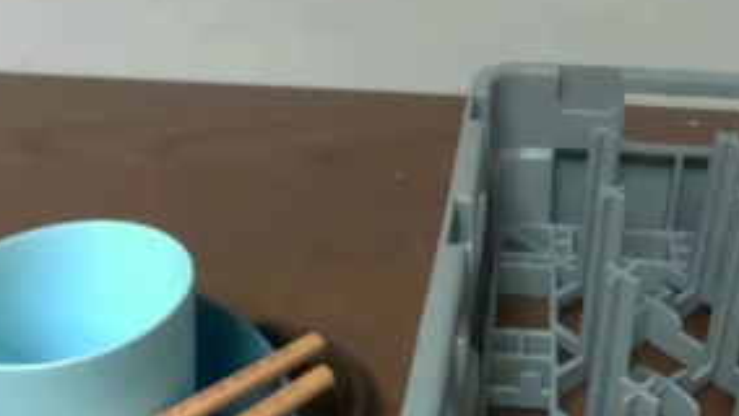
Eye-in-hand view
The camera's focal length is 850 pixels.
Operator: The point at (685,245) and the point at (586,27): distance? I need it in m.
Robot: That's roughly 0.212 m.
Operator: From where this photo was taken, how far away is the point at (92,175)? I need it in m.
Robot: 0.520 m.
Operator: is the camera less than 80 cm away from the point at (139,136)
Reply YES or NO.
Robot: YES.
